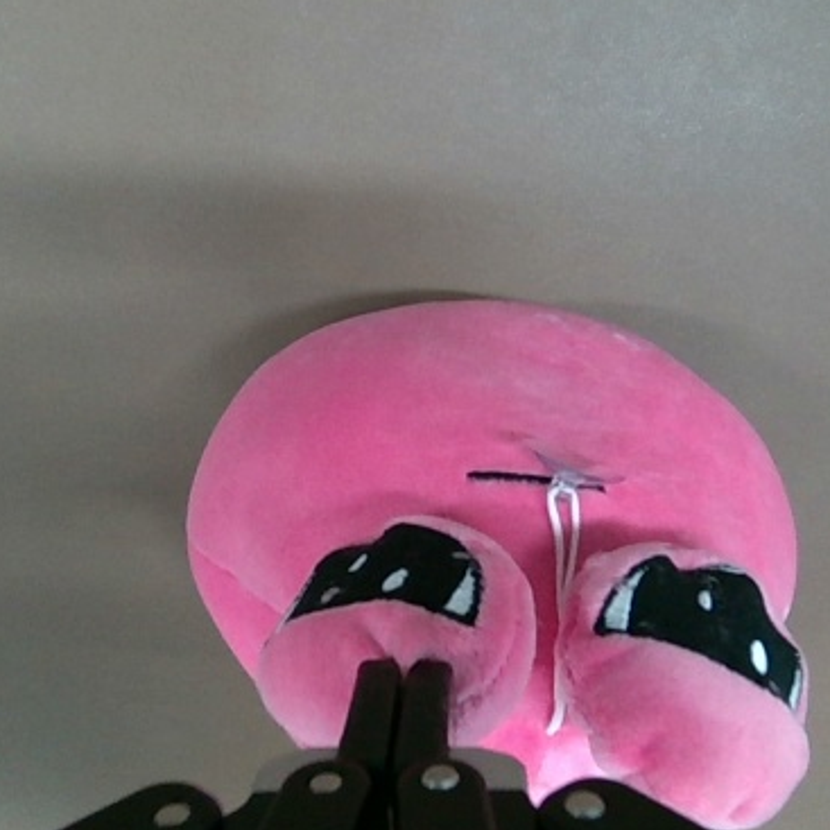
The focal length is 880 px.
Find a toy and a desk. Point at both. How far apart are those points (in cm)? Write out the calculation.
Toy: pixel (494, 521), depth ≈ 20.6 cm
Desk: pixel (457, 68), depth ≈ 29.7 cm
Difference across the image ≈ 14.1 cm
Depth difference = 29.7 − 20.6 = 9.1 cm
Total distance = √(difference across the image² + depth difference²) = √(14.1² + 9.1²) = 16.8 cm
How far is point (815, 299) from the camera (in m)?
0.32
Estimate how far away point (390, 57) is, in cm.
29.7
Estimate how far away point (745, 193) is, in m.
0.31
